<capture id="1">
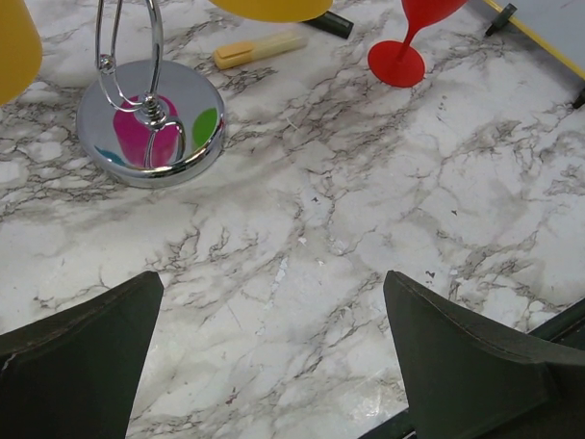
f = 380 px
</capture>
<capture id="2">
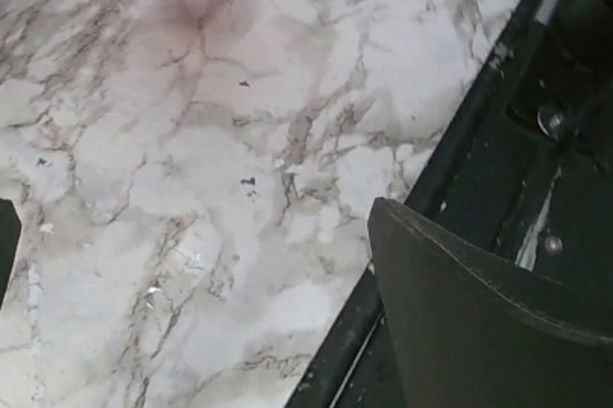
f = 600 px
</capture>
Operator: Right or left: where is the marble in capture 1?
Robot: right
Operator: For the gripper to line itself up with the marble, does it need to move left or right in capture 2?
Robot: left
